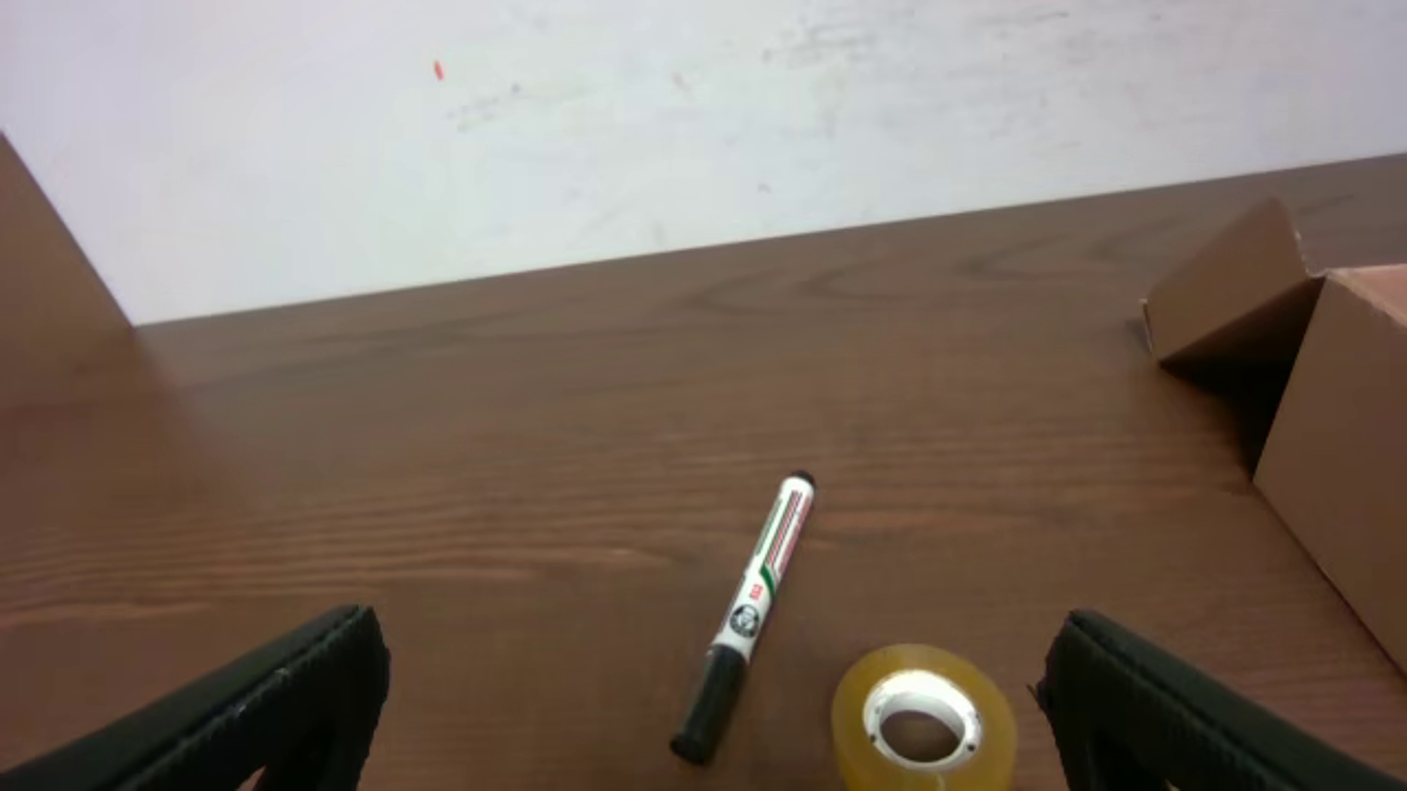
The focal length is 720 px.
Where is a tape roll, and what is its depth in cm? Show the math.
Position in the image: (911, 684)
Endpoints: (832, 717), (1012, 717)
Apparent size = 1012 - 832 = 180 px
Real size: about 5.5 cm
Depth = focal length * real size / apparent size = 720 * 5.5 / 180 = 22.0 cm
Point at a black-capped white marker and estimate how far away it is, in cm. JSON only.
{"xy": [730, 651], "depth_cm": 25.8}
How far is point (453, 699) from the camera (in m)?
0.274
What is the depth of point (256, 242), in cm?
60.6
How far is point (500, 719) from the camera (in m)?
0.264
